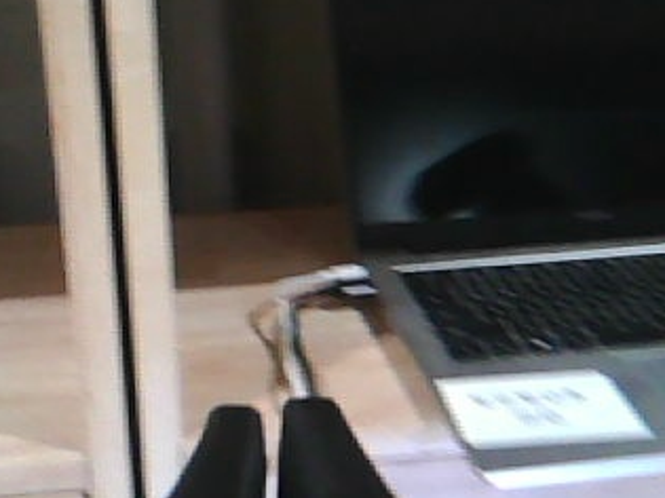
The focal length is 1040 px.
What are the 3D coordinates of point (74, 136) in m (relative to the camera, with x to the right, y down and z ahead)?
(-0.102, -0.044, 0.406)

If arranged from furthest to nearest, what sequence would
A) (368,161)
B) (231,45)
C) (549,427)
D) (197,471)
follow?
(231,45) > (368,161) > (549,427) > (197,471)

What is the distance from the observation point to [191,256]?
2.174 feet

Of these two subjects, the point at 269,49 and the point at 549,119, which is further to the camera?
the point at 269,49

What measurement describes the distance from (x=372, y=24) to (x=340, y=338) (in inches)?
8.20

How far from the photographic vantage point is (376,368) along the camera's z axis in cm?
53.0

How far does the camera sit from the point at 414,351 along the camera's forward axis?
0.521m

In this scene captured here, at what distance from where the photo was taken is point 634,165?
26.33 inches

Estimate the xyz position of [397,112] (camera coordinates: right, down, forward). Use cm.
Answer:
(4.0, -8.4, 64.5)

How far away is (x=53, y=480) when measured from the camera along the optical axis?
45.6 cm

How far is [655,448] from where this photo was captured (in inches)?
17.78

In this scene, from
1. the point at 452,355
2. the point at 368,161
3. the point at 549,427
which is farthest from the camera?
the point at 368,161

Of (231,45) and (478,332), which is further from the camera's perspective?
(231,45)

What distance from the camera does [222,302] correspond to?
1.975 feet

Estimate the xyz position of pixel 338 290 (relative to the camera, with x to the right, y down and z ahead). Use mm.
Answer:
(3, 24, 598)

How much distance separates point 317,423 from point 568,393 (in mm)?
396

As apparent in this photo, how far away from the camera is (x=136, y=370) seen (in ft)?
1.489

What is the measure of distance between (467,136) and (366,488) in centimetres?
56.8

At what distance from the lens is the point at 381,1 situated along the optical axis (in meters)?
0.651

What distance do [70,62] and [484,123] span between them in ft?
1.058

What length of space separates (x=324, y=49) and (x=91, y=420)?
0.404 meters

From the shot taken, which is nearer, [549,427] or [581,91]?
[549,427]

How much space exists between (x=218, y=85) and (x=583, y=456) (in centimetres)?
41.7
